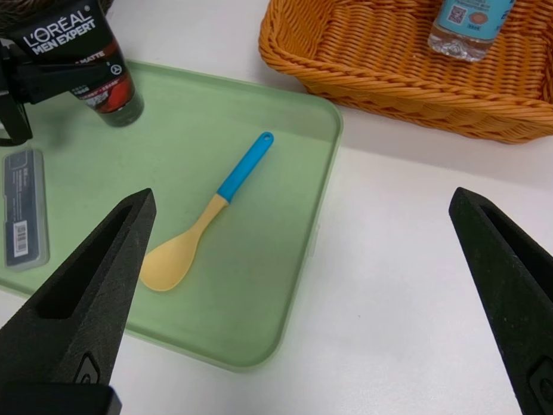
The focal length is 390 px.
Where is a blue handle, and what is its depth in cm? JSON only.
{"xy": [247, 163], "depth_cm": 36.3}
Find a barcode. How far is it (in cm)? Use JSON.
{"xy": [19, 227], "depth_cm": 36.6}
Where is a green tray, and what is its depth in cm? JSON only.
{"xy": [215, 320], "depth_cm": 33.3}
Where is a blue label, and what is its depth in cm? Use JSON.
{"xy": [472, 18], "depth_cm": 33.6}
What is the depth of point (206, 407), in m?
0.311
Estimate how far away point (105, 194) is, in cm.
38.6
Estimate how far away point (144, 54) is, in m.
0.448
